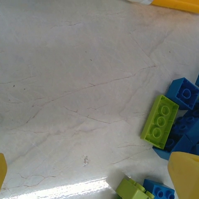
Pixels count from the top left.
How far away from the viewer does the lime brick at (159,121) sit? Give it in metres.
Answer: Around 0.211 m
Planning a pinch grasp on the lime brick at (159,121): how wide is it? Give it in metres.
Answer: Around 0.033 m
Measure longest side of the lime brick at (159,121). Give it in metres.
Answer: Around 0.063 m
